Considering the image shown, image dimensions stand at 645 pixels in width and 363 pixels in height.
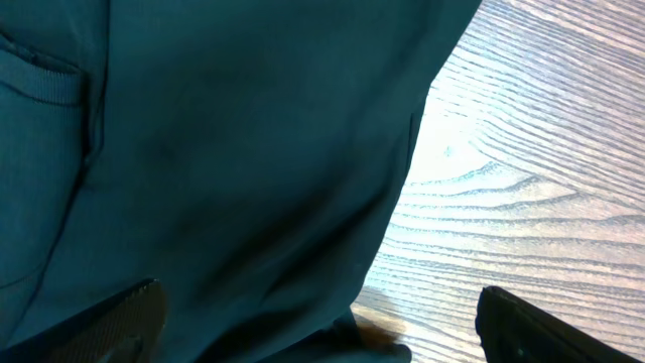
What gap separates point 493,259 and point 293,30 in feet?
0.651

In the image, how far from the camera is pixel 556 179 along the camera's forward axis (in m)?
0.217

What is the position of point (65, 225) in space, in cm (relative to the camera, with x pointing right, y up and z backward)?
(-15.2, -2.5, -19.1)

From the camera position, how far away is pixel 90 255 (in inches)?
7.80

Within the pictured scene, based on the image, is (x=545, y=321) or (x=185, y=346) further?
(x=185, y=346)

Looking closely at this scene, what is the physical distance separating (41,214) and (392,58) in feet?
0.701

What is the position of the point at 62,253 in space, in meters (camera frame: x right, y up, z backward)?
(-0.157, -0.043, -0.196)

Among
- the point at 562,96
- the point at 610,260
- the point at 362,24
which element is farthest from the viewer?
the point at 610,260

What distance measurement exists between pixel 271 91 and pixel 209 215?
85mm

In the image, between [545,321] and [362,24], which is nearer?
[545,321]

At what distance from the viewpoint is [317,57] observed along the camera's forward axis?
7.49 inches

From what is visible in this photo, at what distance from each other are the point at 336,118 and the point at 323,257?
86 millimetres

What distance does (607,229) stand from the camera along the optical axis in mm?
225

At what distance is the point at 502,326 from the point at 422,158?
14.1 cm

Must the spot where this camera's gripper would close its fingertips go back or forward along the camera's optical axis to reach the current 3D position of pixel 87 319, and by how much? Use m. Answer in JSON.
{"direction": "back", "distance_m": 0.028}

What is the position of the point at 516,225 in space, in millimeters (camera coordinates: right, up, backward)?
(132, -29, -222)

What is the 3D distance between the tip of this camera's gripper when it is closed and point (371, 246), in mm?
113

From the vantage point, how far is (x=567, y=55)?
0.669ft

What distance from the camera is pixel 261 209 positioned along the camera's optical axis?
20.4cm

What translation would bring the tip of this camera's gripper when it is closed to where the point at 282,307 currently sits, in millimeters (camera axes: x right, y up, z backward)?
(-24, -44, -108)

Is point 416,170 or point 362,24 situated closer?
point 362,24

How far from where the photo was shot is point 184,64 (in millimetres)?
184

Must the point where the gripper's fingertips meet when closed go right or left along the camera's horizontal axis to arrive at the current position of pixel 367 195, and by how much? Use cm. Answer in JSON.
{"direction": "right", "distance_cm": 2.9}

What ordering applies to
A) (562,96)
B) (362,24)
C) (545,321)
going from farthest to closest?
(562,96), (362,24), (545,321)

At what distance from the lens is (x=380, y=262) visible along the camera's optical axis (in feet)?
0.732

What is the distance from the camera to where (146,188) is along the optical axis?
19.4cm

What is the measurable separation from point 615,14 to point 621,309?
0.663 feet
